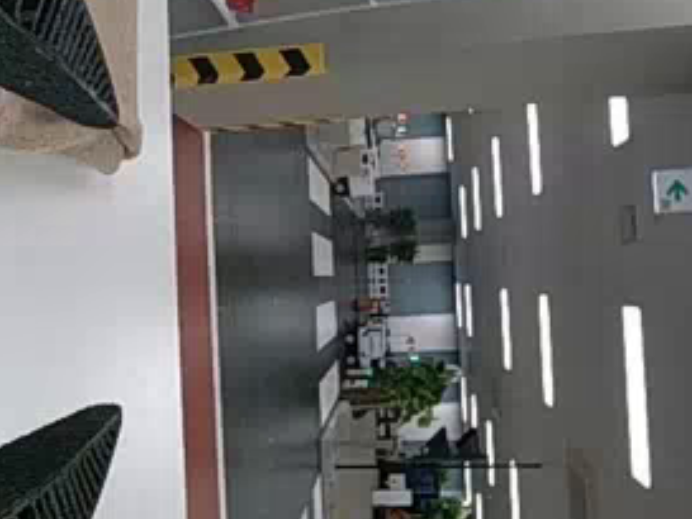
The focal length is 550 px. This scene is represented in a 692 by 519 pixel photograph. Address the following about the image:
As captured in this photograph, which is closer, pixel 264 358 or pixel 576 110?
pixel 264 358

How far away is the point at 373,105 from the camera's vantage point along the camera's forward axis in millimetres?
2705

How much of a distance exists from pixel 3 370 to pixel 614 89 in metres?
2.90

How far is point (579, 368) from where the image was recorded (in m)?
5.33

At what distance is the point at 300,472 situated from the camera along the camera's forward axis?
528.7 centimetres

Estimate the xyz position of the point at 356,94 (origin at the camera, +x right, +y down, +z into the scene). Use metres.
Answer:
(0.046, -0.763, 2.556)

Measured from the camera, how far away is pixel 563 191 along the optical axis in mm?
5534

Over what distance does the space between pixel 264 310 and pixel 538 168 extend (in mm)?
3857

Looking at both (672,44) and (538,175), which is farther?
(538,175)

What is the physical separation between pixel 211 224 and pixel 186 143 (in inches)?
21.90

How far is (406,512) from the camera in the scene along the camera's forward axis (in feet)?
37.77

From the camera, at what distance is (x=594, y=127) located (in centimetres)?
456.7

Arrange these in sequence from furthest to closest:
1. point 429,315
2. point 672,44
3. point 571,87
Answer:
point 429,315
point 571,87
point 672,44

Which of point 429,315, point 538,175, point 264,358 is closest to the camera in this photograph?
point 264,358

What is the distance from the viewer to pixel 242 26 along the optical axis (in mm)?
2127

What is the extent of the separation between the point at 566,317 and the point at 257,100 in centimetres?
426.9

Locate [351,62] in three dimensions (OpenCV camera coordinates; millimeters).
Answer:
(19, -785, 2189)

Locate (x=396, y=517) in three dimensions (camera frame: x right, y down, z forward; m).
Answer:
(1.053, 5.403, 11.428)

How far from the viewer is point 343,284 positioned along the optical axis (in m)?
9.58

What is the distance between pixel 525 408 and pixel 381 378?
256.1 centimetres

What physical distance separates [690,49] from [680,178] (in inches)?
34.08

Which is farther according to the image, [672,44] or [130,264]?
[672,44]

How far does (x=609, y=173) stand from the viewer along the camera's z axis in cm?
427.6
